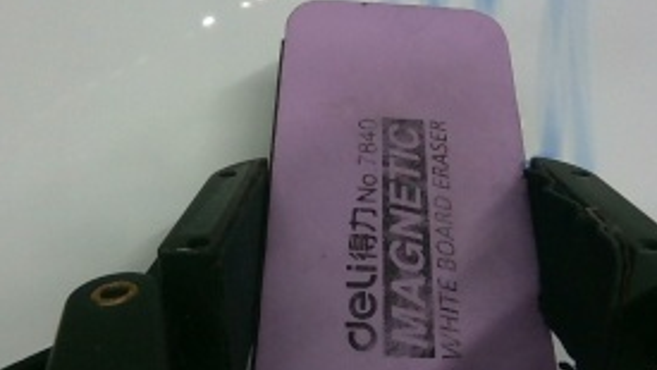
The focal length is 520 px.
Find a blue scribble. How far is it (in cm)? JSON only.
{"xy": [565, 91], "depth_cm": 14.7}
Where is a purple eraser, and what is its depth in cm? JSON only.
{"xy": [407, 366], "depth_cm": 7.6}
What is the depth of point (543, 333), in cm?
8.0
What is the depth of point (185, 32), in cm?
15.0
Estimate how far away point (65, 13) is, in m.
0.151
